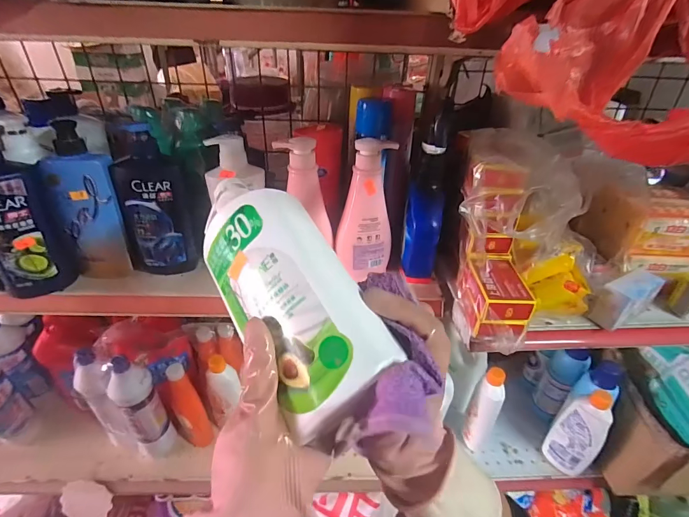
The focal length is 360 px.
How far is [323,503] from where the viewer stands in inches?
35.69

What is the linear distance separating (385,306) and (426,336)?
32mm

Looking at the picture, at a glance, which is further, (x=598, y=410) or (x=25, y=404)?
(x=25, y=404)

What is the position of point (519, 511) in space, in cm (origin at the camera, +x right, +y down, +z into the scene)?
(12.7, 18.3, 26.7)

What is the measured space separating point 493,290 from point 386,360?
30.9 centimetres

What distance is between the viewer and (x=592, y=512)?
84.9 cm

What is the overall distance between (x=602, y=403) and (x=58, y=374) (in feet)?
3.463

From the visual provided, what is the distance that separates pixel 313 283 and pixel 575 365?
2.443 ft

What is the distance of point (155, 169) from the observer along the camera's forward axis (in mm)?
509

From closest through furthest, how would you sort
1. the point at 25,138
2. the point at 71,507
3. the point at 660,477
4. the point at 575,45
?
the point at 575,45 → the point at 25,138 → the point at 660,477 → the point at 71,507

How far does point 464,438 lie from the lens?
79.7cm

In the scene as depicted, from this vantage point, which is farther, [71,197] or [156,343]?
[156,343]

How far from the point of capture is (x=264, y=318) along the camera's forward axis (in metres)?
0.242

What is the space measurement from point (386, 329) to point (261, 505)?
12.5 centimetres

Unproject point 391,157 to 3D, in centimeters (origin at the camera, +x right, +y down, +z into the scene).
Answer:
(7.4, -15.7, 56.3)

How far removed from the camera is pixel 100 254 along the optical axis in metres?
0.541

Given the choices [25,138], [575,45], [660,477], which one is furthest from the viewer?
[660,477]

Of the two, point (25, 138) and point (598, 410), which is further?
point (598, 410)

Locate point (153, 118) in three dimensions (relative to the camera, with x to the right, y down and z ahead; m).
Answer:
(-0.291, -0.214, 0.546)

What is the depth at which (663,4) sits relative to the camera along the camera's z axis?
205mm

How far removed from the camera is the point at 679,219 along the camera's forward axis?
526mm

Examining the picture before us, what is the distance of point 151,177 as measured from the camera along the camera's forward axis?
515 mm

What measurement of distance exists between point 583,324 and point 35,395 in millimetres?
1105
